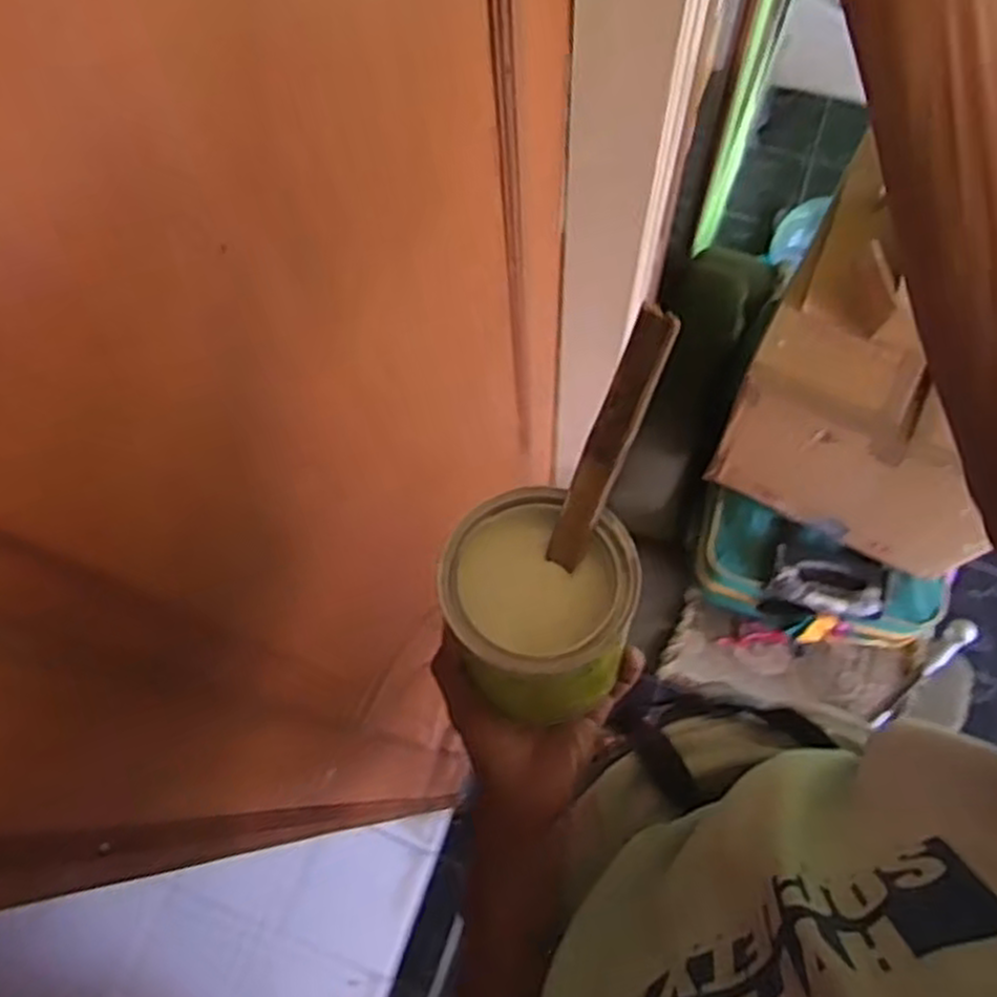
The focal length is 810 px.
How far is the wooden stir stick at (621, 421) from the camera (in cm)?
42.1
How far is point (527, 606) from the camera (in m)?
0.423
